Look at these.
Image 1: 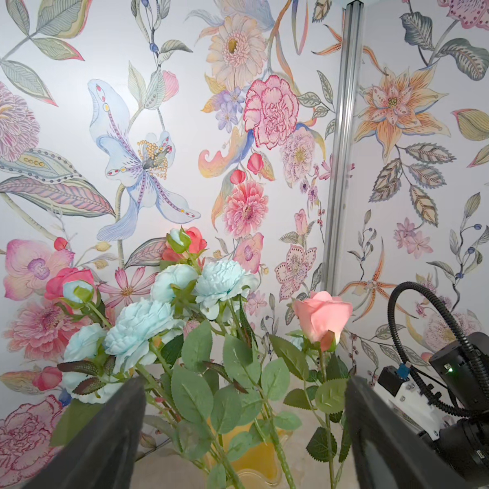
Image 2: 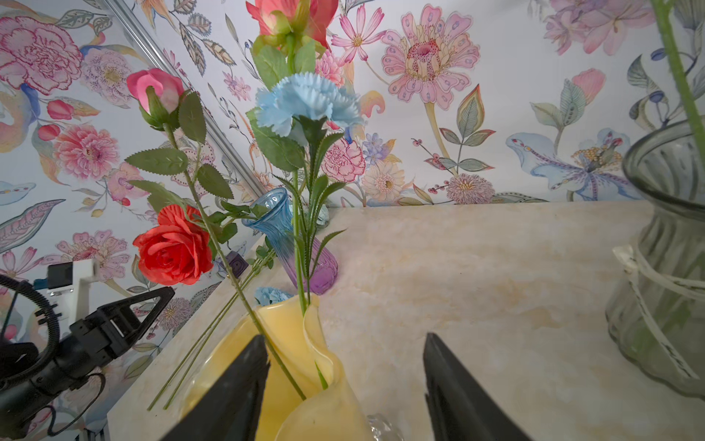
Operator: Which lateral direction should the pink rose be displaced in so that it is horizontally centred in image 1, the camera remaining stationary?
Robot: left
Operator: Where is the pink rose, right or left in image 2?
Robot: left
